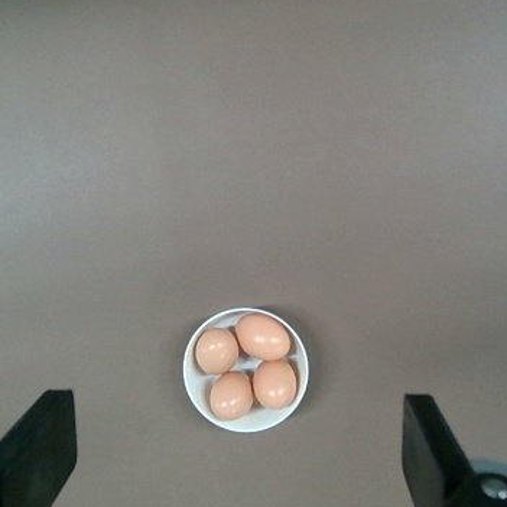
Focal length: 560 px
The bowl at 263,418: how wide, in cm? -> Width-wise, the bowl at 263,418 comes in at 12cm.
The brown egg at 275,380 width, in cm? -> From the image, the width of the brown egg at 275,380 is estimated at 4cm.
